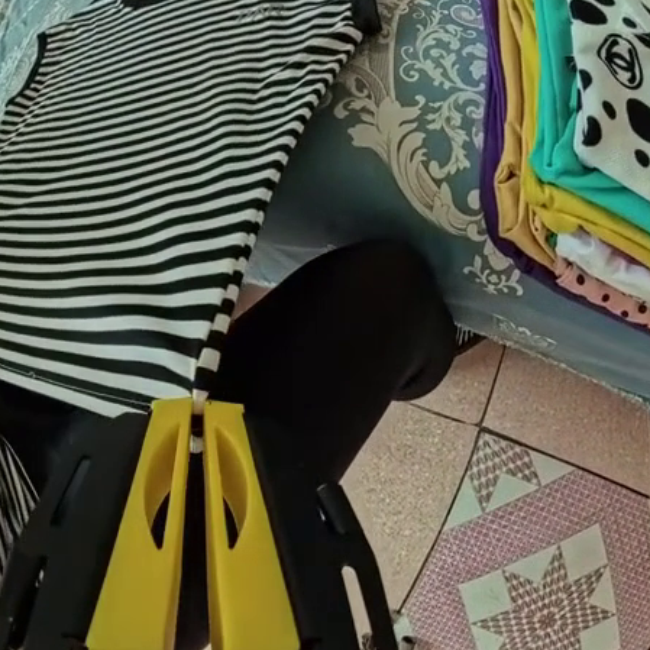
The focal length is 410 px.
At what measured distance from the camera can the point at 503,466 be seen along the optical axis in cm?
82.0

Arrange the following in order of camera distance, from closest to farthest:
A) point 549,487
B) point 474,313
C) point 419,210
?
point 419,210
point 474,313
point 549,487

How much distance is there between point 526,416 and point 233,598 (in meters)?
0.901

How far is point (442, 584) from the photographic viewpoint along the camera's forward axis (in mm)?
797

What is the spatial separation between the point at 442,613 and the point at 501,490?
0.311 metres

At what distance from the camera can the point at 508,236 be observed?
12.07 inches

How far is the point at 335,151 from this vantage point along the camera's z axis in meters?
0.386

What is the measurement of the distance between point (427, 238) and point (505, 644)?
92.2 cm

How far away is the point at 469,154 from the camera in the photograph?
0.354m

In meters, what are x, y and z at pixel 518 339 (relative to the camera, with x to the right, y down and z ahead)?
(0.263, 0.009, 0.537)

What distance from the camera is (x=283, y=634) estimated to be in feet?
0.178

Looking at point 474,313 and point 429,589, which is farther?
point 429,589

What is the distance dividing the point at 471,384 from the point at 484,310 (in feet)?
1.465

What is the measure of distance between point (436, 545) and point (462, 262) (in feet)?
2.271

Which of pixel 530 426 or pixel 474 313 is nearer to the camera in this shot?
pixel 474 313

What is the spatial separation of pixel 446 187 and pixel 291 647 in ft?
1.193

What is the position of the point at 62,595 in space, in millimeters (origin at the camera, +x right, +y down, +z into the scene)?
(-42, 45, 47)

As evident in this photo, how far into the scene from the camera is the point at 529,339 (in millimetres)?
506

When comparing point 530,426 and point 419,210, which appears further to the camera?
point 530,426

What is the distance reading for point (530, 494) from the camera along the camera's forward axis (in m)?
0.794

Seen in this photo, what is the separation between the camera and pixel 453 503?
32.63 inches

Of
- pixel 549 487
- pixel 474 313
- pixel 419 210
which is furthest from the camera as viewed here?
pixel 549 487

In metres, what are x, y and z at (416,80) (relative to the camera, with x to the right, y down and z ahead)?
(0.105, -0.245, 0.385)
